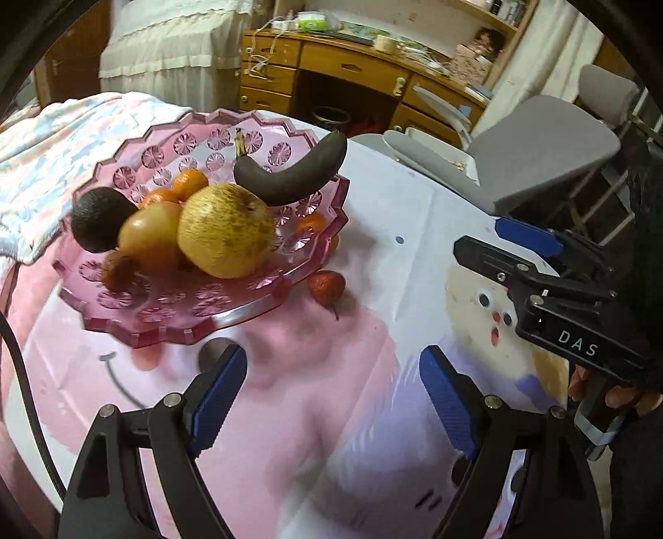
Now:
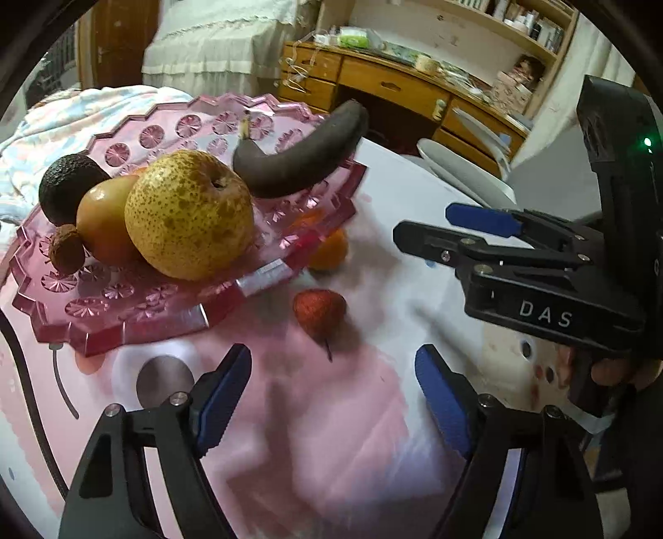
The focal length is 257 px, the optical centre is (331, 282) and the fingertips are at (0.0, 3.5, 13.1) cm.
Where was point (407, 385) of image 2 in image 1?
[393, 331]
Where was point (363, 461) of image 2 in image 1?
[366, 395]
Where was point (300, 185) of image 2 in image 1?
[300, 197]
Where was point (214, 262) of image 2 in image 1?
[256, 263]
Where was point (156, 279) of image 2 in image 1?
[201, 282]
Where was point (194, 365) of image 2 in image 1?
[243, 339]
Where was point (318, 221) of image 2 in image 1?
[323, 228]
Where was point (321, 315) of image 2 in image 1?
[329, 290]
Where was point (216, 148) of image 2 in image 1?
[214, 162]
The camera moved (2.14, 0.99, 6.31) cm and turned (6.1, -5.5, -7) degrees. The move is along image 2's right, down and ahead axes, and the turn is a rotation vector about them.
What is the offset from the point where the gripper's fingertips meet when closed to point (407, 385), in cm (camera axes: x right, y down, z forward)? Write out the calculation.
Same point in image 1: (393, 331)
Lens distortion: too large to triangulate
Estimated depth ≈ 14.4 cm
Right of the camera ≈ 4.7 cm
Down from the camera ≈ 6.4 cm
Offset = (right, down, depth) - fingertips = (4.7, 6.4, 14.4) - (0.0, 3.5, 13.1) = (4.7, 2.9, 1.3) cm
Between the fingers? no
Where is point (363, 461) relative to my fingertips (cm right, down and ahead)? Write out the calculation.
Same point in image 1: (366, 395)
Lens distortion: too large to triangulate
Estimated depth ≈ 11.5 cm
Right of the camera ≈ 1.8 cm
Down from the camera ≈ 9.8 cm
Offset = (right, down, depth) - fingertips = (1.8, 9.8, 11.5) - (0.0, 3.5, 13.1) = (1.8, 6.3, -1.6) cm
Between the fingers? no
